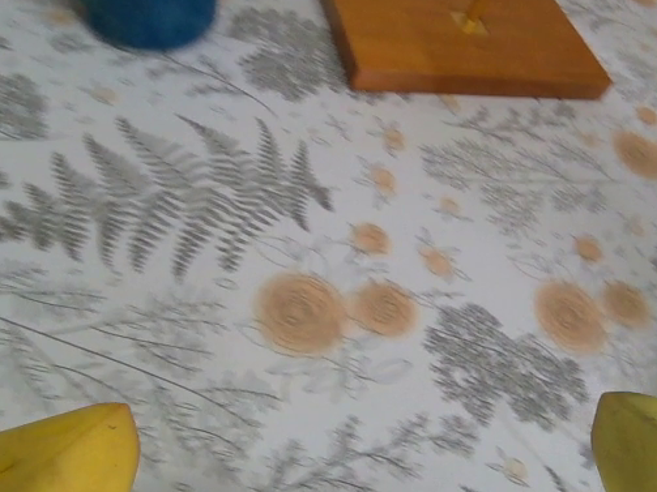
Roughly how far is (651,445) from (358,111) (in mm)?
269

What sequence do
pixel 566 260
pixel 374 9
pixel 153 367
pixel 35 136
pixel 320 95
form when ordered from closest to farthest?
1. pixel 153 367
2. pixel 35 136
3. pixel 566 260
4. pixel 320 95
5. pixel 374 9

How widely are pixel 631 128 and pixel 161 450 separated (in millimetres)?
388

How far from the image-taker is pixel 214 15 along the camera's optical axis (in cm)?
31.4

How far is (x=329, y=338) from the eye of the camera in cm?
23.2

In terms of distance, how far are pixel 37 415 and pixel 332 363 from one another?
11.4 centimetres

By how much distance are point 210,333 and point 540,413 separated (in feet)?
0.51

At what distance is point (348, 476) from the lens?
202 millimetres

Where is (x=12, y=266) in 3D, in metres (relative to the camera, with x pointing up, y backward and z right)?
(-0.009, -0.217, -0.131)

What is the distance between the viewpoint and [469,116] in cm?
33.9

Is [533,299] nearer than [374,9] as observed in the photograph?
Yes

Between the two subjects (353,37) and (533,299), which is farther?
(353,37)

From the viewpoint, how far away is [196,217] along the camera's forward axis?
0.25m

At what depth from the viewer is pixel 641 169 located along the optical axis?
355mm

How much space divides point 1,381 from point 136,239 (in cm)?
7.6

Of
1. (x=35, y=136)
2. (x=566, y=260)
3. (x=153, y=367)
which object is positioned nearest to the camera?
(x=153, y=367)

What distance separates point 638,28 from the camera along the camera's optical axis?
472 mm

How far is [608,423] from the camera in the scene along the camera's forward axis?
87mm

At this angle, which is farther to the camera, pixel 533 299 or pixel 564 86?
pixel 564 86

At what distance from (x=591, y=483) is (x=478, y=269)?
11.2cm

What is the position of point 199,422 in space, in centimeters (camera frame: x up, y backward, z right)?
(-6.8, -20.1, -5.0)

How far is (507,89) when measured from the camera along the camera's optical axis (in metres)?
0.35

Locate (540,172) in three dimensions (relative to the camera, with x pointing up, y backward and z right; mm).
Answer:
(48, -326, 139)
